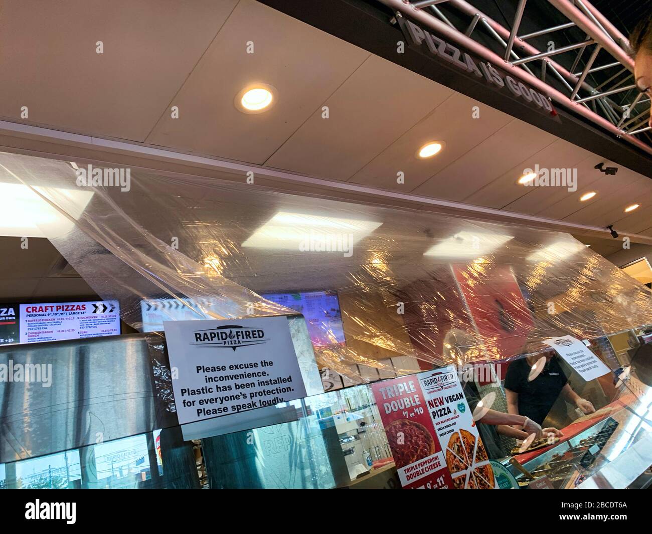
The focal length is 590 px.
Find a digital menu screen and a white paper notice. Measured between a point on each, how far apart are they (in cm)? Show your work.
Digital menu screen: at (67, 320), depth ~ 465.0 cm
White paper notice: at (232, 366), depth ~ 136.8 cm
Gap across the image ~ 183.1 cm
Depth gap = 465.0 - 136.8 = 328.2 cm
Distance = sqrt(gap across the image**2 + depth gap**2) = sqrt(183.1**2 + 328.2**2) = 375.8 cm
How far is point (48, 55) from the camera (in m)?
2.17
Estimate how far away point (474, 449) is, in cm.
158.2
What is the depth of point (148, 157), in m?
2.76
